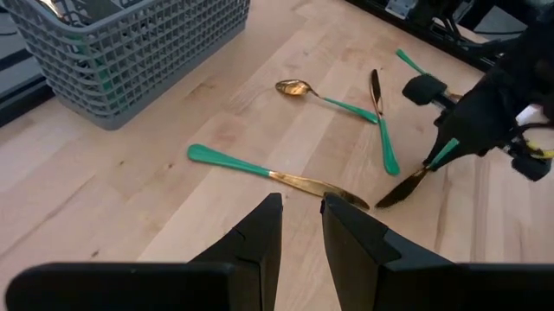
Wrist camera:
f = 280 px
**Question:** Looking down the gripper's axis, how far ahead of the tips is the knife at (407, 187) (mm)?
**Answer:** 241 mm

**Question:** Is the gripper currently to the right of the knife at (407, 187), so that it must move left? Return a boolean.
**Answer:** false

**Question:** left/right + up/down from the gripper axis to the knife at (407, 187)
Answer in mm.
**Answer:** right: 159 mm, then down: 108 mm

